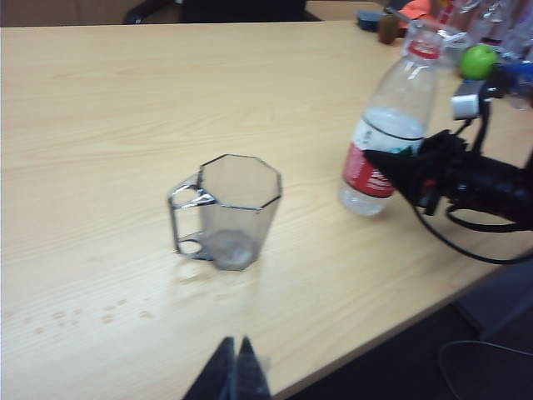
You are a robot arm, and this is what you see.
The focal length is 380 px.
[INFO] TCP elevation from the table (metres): 0.24
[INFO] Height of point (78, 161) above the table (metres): 0.00
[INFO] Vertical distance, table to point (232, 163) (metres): 0.10
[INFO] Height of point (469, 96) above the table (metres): 0.19
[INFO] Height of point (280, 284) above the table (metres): 0.00
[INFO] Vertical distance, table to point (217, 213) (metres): 0.09
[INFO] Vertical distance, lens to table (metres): 0.33
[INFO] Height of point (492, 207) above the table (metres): 0.11
